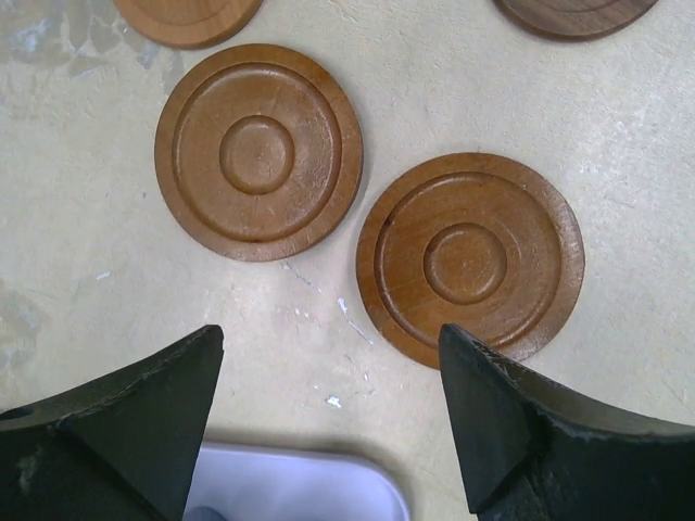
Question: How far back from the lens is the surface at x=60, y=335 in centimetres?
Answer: Roughly 25.0 centimeters

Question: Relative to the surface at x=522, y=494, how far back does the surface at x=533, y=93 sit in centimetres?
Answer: Roughly 12.5 centimeters

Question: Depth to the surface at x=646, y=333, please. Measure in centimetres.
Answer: Roughly 20.9 centimeters

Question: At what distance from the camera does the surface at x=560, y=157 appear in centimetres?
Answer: Roughly 20.6 centimeters

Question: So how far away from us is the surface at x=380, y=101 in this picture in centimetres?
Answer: Roughly 21.5 centimeters

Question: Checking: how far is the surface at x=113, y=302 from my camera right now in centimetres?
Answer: Roughly 24.3 centimeters

